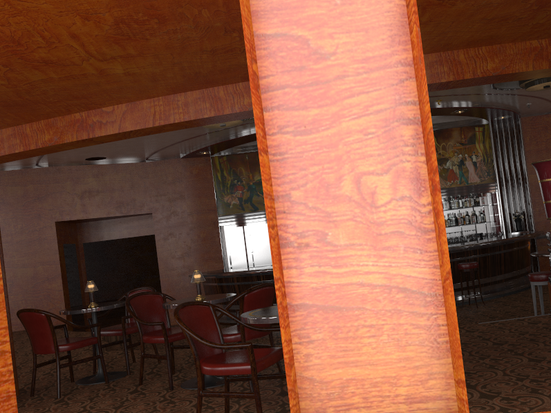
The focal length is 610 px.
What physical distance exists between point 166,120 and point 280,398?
7.07ft

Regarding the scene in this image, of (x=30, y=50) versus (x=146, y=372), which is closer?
(x=30, y=50)

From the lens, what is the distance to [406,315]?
1.62 metres

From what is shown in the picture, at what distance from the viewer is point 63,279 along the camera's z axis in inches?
488

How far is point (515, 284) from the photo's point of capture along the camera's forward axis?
11.7 metres

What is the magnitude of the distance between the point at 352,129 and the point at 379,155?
0.10 m

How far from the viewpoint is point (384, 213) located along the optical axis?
164 cm

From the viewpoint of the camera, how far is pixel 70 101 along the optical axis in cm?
421

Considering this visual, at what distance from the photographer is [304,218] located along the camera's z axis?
166 centimetres

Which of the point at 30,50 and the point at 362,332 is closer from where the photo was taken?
the point at 362,332

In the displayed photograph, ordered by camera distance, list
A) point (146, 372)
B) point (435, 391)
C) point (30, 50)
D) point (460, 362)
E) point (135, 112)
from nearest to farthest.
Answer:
point (460, 362), point (435, 391), point (30, 50), point (135, 112), point (146, 372)

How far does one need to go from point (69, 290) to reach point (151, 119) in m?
20.9

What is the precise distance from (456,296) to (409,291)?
9774mm

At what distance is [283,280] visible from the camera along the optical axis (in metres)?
1.66

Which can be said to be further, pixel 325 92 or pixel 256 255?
pixel 256 255

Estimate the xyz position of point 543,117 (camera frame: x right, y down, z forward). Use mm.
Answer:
(5916, -1972, 13487)

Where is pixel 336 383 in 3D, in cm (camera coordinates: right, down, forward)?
(16, 48, 164)

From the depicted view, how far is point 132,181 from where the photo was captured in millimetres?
13133

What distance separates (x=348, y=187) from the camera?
165cm

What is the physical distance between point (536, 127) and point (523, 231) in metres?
2.36

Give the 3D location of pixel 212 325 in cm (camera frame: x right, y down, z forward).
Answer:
(-42, 79, 406)

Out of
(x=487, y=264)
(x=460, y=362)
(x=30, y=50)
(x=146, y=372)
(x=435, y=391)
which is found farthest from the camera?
(x=487, y=264)

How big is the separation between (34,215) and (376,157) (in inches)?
462
